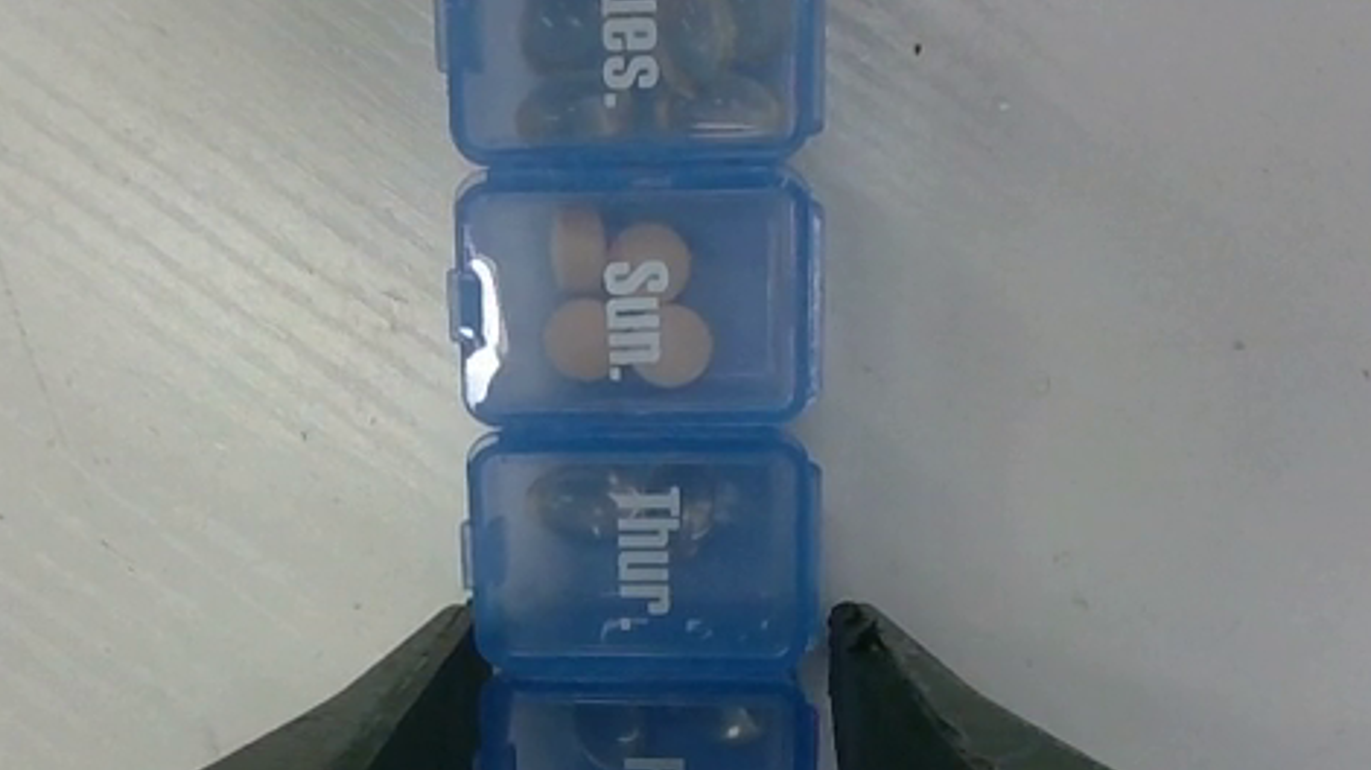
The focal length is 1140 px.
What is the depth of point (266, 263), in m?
0.145
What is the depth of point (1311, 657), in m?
0.148
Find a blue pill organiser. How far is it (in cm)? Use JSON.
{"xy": [619, 24], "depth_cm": 12.1}
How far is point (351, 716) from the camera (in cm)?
10.4
